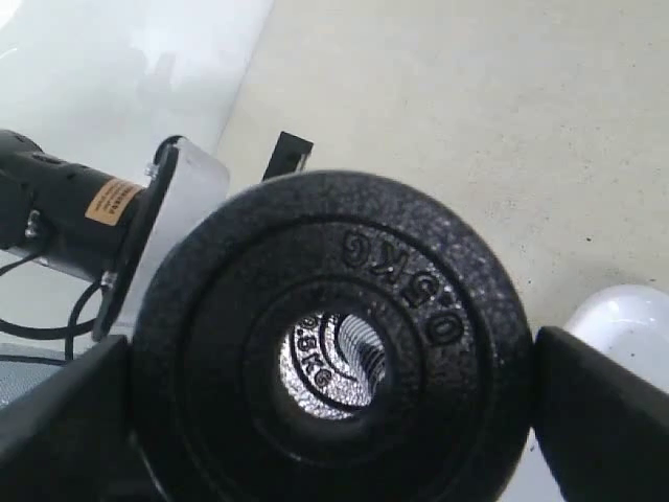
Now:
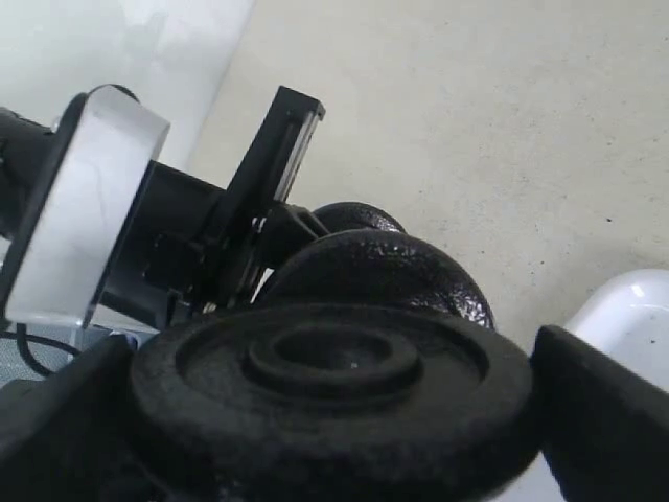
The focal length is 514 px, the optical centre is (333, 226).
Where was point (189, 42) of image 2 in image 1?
[197, 81]
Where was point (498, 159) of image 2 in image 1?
[485, 184]
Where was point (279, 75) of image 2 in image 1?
[282, 110]
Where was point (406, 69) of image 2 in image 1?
[399, 101]
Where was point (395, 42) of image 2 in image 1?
[389, 76]
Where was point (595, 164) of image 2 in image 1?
[574, 187]
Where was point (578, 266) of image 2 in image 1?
[562, 284]
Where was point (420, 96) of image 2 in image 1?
[413, 127]
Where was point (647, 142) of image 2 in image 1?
[621, 165]
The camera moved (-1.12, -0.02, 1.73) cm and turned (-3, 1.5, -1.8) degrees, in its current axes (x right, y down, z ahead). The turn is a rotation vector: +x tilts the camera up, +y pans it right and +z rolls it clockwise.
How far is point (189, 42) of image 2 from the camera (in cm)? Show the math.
Same point in image 1: (197, 81)
Lens distortion: small
Corrected for the turn = (197, 81) rotated by (3, -1.5, 1.8) degrees = (185, 46)
Parallax in x = 185 - 189 = -4 px, too small to triangulate
Depth ~ 76.3 cm
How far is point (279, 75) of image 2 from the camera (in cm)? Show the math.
Same point in image 1: (282, 110)
Lens distortion: small
Corrected for the turn = (282, 110) rotated by (3, -1.5, 1.8) degrees = (272, 79)
Parallax in x = 272 - 279 = -7 px, too small to triangulate
Depth ~ 66.9 cm
